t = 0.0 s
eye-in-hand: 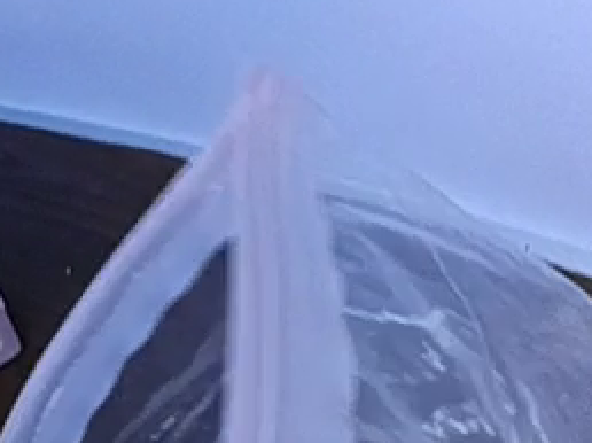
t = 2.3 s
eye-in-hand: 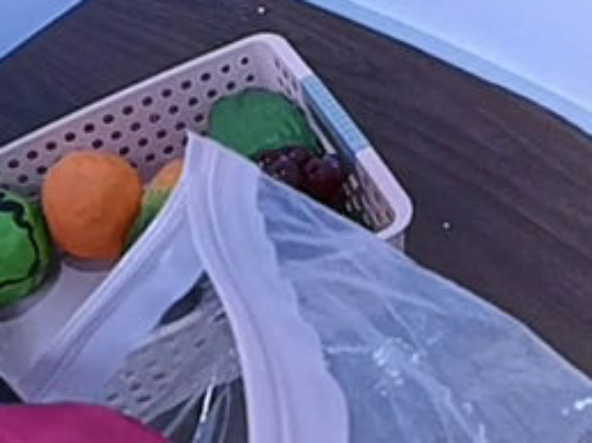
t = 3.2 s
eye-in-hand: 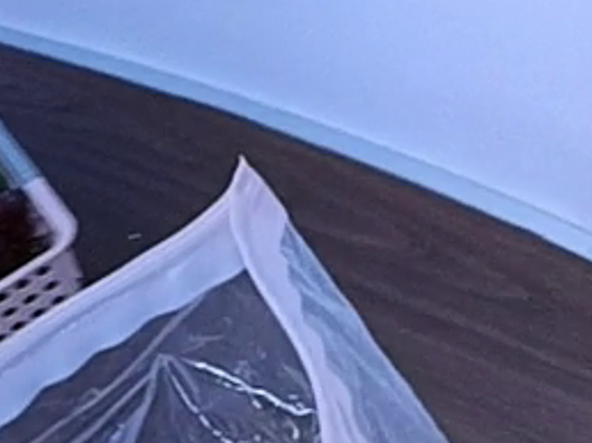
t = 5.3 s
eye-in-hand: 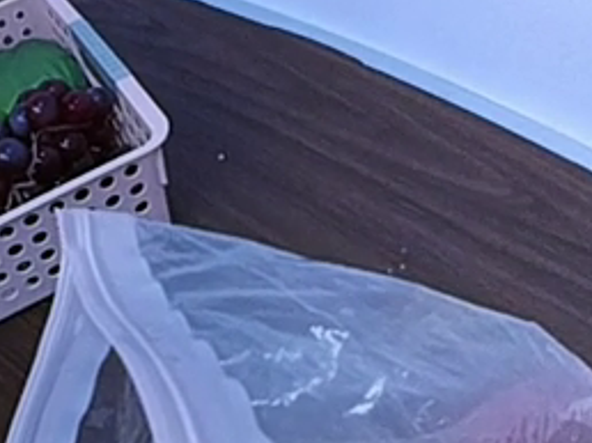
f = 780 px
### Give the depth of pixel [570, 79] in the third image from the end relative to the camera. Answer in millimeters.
I'd estimate 566 millimeters.

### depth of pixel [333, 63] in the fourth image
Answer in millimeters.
Around 569 millimeters.

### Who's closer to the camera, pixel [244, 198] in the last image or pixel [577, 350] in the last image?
The closer one is pixel [577, 350] in the last image.

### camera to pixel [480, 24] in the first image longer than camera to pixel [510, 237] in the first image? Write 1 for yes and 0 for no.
0

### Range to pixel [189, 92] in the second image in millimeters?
Looks like 547 millimeters.

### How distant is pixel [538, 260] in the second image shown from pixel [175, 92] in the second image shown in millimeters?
The distance is about 269 millimeters.

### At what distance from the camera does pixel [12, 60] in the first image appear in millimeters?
It's roughly 682 millimeters from the lens.

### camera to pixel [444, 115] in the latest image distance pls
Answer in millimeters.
Roughly 528 millimeters.

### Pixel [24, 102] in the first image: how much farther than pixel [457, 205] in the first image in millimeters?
The gap is 168 millimeters.

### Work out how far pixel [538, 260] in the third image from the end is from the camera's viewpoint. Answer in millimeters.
480 millimeters or so.

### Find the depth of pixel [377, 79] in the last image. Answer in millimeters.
Close to 555 millimeters.

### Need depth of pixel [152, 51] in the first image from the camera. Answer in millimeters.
Maybe 595 millimeters.

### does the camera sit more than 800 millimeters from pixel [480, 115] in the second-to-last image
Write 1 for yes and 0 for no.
0

